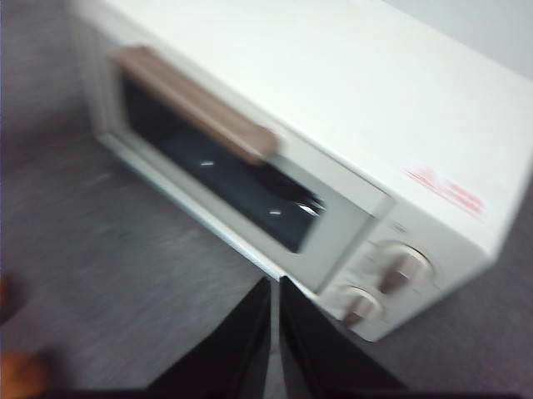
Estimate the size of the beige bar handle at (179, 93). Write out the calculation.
Real size ~ 12.7 cm
Edges: (119, 52), (270, 154)
Size in the image = sqrt((270 - 119)**2 + (154 - 52)**2) = 182 px
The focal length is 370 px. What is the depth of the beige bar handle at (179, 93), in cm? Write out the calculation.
Depth = focal length * real size / size in the image = 370 * 12.7 / 182 = 25.8 cm
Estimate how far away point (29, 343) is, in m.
0.32
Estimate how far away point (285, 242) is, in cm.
33.4
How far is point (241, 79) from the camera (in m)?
0.25
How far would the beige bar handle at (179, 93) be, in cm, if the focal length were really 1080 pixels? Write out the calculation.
Depth = focal length * real size / size in the image = 1080 * 12.7 / 182 = 75.4 cm
